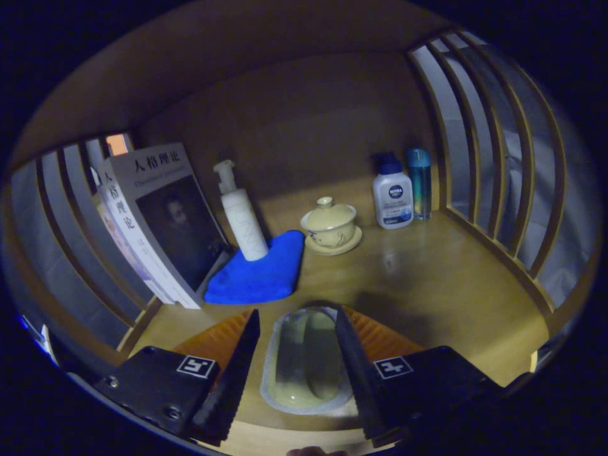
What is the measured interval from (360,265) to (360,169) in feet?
0.566

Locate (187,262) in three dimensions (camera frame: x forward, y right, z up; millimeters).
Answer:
(259, -171, -57)

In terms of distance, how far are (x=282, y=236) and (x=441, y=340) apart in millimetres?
309

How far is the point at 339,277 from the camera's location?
9.95 inches

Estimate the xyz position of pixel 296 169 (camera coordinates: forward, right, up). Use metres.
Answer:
(0.317, -0.013, 0.108)

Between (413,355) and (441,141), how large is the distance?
1.102ft

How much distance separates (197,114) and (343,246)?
0.359m

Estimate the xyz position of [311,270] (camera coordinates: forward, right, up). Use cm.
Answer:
(28.3, 1.0, -6.9)

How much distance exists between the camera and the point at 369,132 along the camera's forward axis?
27.6 cm

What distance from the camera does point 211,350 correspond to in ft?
0.255

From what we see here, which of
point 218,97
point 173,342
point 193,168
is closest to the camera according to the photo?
point 173,342

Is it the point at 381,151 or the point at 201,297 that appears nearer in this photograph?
the point at 201,297

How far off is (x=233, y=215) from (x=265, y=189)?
0.246 ft

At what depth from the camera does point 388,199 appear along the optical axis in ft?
0.969

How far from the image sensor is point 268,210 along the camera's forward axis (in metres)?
0.356

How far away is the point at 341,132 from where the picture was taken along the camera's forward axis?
0.921 ft

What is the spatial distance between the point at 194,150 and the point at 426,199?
16.61 inches

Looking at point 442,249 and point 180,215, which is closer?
point 442,249

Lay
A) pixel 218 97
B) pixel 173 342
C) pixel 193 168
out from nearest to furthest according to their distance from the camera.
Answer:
1. pixel 173 342
2. pixel 218 97
3. pixel 193 168

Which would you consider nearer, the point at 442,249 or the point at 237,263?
the point at 442,249

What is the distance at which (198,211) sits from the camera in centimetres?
32.1

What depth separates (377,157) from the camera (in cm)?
28.2

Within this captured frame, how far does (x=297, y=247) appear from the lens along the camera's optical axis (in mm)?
324
